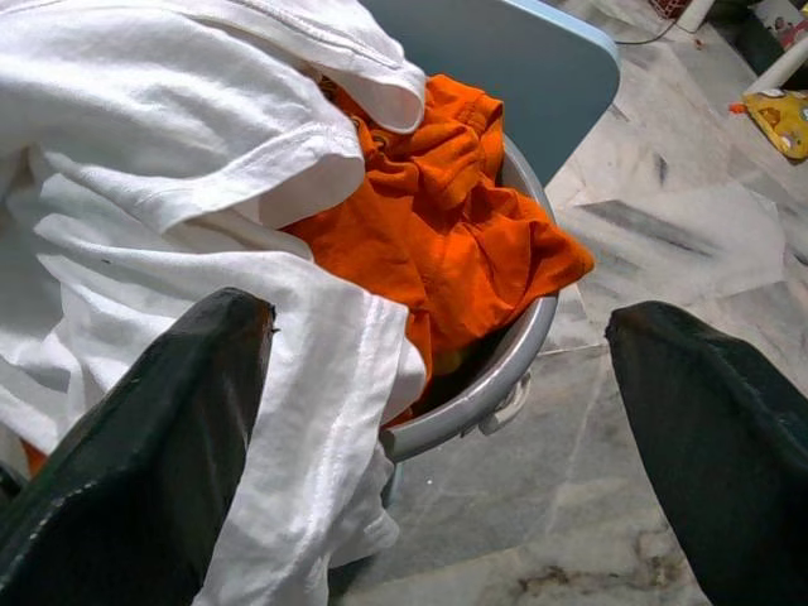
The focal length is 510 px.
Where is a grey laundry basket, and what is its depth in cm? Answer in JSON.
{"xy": [489, 403], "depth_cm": 26.8}
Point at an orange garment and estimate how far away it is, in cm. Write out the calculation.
Position in the image: (438, 240)
Endpoints: (347, 95), (497, 327)
Size in pixels = √((497 - 347)² + (327 - 95)²) = 276 px
Physical size ≈ 16.0 cm
Depth = focal length × physical size / size in pixels = 510 × 16.0 / 276 = 29.6 cm
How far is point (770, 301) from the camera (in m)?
1.106
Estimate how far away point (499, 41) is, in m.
0.395
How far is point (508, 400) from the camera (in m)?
0.287
